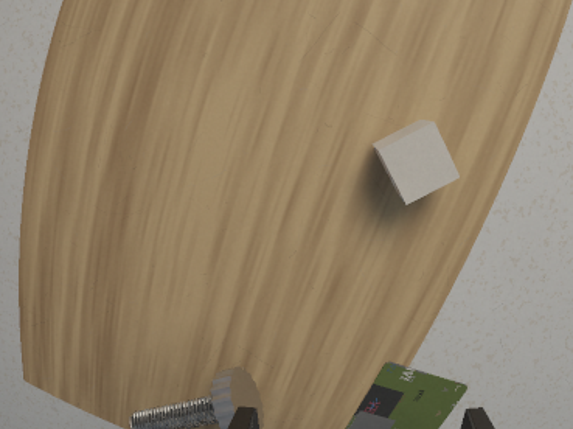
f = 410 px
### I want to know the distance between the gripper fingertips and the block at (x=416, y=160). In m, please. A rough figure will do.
Around 0.10 metres

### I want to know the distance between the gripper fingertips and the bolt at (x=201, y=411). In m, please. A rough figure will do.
Around 0.10 metres

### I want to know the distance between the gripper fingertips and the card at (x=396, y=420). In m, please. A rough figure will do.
Around 0.10 metres

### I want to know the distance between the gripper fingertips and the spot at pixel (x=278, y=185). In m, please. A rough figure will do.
Around 0.11 metres

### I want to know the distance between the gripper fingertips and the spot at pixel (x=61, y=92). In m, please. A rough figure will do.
Around 0.20 metres

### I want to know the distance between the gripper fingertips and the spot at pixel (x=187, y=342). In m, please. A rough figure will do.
Around 0.11 metres

